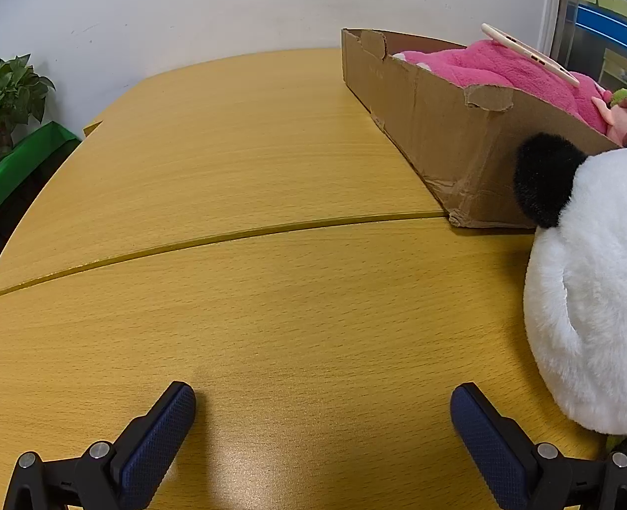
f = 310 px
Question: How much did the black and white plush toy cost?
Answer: Can't tell from the photo.

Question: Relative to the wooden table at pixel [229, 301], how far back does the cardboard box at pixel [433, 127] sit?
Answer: 1.2 inches

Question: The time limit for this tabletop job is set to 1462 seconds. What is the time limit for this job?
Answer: The time limit for this job is 1462 seconds.

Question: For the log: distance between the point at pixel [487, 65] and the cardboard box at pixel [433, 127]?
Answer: 10.1 inches

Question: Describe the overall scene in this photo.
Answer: A gripper with two dark fingers is held over a light wooden table. A fluffy white toy with a black ear is at the right, near a cardboard box holding pink fuzzy things. A leafy plant and a green surface are visible at the far left, with a pale wall behind.

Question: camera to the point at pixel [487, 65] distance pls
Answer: 11.5 inches

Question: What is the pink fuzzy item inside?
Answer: The pink fuzzy item is inside an open cardboard box.

